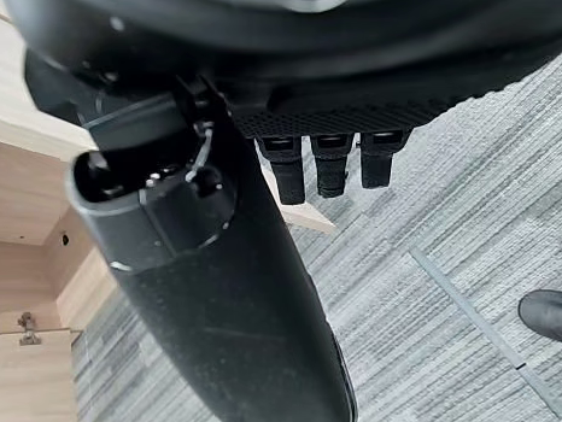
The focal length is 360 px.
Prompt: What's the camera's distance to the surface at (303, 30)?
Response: 5.2 cm

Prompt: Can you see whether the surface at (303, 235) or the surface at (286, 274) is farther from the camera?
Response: the surface at (303, 235)

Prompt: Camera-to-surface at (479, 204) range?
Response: 60.1 cm

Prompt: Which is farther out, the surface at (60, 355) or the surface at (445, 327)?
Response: the surface at (60, 355)

